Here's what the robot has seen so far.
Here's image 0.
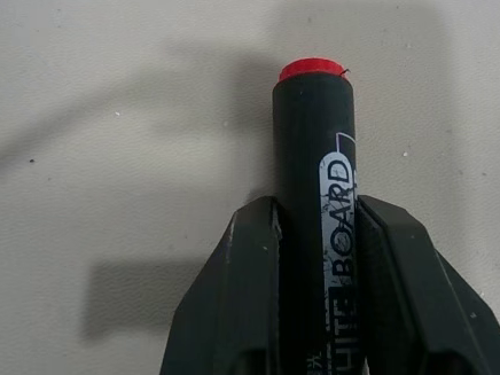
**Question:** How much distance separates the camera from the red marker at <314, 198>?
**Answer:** Depth: 0.089 m.

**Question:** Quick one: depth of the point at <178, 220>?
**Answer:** Looks like 0.106 m.

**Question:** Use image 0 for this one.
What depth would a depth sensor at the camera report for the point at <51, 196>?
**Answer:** About 0.108 m.

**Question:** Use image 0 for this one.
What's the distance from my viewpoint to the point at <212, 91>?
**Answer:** Its depth is about 0.112 m.

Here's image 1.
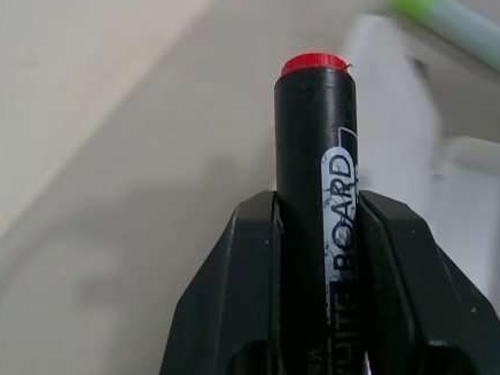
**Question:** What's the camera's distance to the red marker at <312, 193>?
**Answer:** Close to 0.087 m.

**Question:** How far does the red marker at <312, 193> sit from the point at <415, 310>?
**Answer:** Straight line: 0.034 m.

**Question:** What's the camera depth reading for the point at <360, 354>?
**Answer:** It's about 0.080 m away.

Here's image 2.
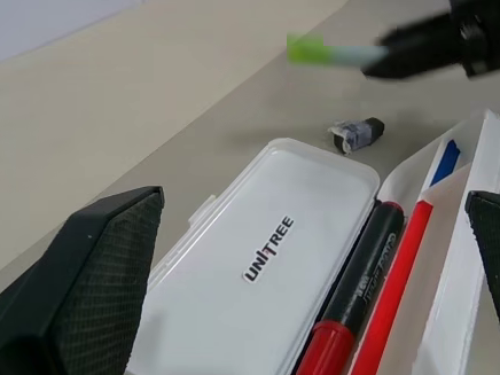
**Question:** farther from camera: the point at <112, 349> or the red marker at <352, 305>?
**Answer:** That's the red marker at <352, 305>.

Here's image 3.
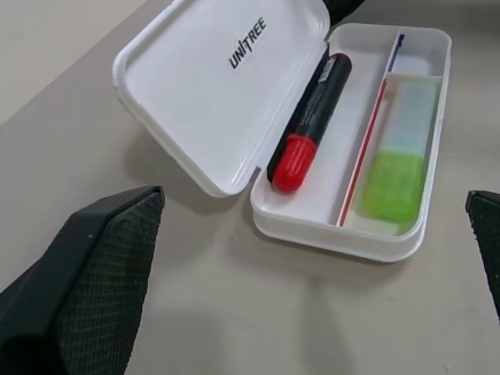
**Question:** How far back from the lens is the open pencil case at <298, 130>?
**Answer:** It's 0.258 m away.

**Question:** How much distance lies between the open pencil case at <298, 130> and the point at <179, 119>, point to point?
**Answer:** Looks like 0.077 m.

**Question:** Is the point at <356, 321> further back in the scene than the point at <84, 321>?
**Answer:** yep

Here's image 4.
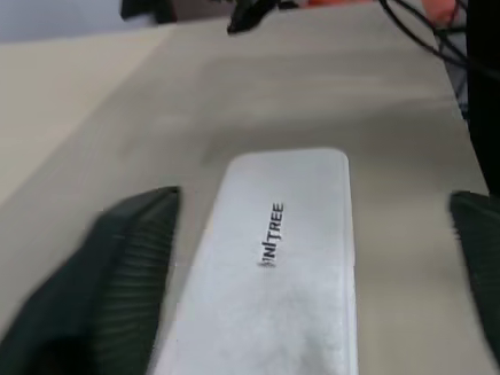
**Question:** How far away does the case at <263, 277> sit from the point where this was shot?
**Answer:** Around 0.233 m.

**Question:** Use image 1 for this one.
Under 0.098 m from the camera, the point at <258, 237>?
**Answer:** yep

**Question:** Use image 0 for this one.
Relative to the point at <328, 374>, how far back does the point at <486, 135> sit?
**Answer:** The point at <486, 135> is farther by 0.026 m.

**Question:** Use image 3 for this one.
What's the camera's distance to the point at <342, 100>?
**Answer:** 0.290 m.

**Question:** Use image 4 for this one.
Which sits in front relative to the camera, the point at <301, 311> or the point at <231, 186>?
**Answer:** The nearer one is the point at <301, 311>.

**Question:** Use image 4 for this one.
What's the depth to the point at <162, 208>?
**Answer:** It's roughly 0.092 m from the lens.

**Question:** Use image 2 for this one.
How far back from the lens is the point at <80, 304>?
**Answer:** I'd say 0.065 m.

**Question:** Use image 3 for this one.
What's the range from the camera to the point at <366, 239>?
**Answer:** That's 0.200 m.

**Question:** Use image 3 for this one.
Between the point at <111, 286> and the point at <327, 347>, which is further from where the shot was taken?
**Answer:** The point at <327, 347>.

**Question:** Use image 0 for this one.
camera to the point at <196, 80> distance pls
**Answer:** Somewhere near 0.113 m.

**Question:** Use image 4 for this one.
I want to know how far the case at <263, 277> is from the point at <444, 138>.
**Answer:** My estimate is 0.197 m.

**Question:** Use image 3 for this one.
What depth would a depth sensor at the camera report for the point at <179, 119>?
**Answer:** Approximately 0.211 m.

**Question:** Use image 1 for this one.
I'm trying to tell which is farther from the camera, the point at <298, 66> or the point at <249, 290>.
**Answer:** The point at <298, 66> is the farther one.

